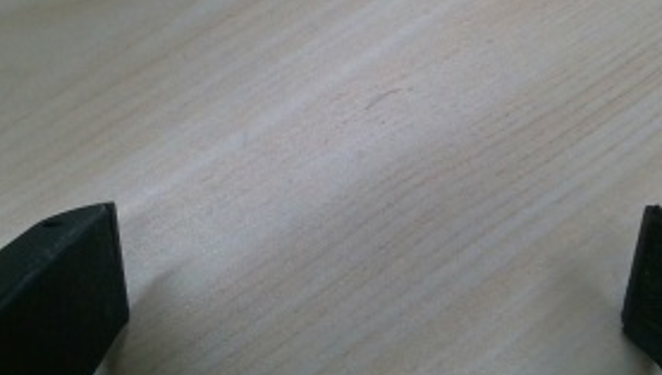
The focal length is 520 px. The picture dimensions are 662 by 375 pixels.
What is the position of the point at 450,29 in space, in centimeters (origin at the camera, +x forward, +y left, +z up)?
(12.9, -3.0, 3.9)

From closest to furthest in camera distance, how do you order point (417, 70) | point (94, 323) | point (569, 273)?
point (94, 323) < point (569, 273) < point (417, 70)

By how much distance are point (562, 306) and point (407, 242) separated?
0.103 feet

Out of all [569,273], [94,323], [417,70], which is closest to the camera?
[94,323]

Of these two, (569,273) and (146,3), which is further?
(146,3)

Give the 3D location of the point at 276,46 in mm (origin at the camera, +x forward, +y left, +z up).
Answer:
(127, 13, 34)

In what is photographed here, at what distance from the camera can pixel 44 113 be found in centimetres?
11.8

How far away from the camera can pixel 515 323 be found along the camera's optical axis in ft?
0.316

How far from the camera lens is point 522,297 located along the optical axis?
99 millimetres

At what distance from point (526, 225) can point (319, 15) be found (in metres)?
0.071

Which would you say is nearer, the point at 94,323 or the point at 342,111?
the point at 94,323

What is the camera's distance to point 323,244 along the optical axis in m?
0.104

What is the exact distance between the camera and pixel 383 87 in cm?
12.1

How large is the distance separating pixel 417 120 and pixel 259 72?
0.127 feet

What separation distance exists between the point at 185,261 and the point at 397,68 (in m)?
0.066

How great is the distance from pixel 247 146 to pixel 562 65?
0.077 m

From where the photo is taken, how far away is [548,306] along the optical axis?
9.8cm

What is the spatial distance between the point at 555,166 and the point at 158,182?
8.5 cm

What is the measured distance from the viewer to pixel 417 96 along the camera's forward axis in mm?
120

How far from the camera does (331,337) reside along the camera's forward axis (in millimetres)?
95

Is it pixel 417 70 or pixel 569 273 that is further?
pixel 417 70

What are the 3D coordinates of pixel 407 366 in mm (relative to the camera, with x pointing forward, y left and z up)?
(93, -14, -32)

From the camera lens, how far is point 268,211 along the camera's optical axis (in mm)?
107
